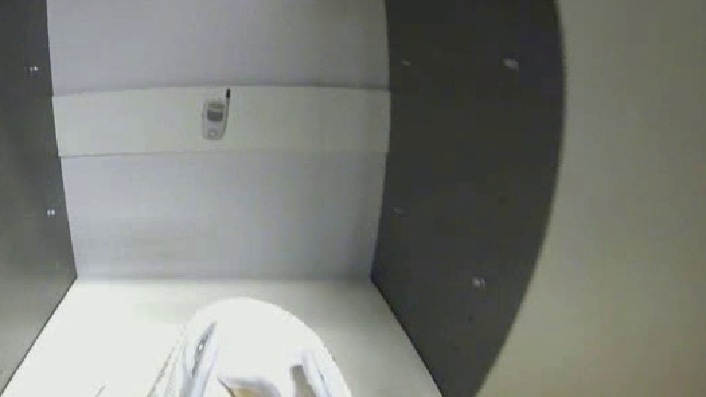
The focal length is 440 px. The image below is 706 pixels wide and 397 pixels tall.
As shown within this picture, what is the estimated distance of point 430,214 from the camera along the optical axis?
1.231 ft

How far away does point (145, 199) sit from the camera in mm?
425

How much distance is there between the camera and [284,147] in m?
0.447

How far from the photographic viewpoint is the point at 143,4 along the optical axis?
370 mm

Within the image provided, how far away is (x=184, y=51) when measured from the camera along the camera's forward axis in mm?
395

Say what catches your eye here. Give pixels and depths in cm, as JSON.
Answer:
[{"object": "cabinet", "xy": [222, 81], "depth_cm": 41.3}]

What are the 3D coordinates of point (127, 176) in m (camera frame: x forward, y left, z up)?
(0.413, 0.230, 0.029)

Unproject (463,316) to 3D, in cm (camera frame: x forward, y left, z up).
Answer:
(31.1, -8.7, -9.3)

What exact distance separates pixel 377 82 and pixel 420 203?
0.502 feet

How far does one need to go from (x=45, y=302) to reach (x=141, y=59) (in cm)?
29.5

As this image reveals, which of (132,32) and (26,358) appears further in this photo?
(132,32)

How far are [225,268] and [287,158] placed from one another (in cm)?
15.6

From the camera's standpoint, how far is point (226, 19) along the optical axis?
1.304 feet

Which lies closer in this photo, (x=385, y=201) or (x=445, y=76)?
(x=445, y=76)

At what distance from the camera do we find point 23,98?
11.74 inches

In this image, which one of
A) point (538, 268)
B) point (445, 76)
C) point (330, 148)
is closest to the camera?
point (538, 268)

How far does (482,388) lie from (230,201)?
0.320 metres

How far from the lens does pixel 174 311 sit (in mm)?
386
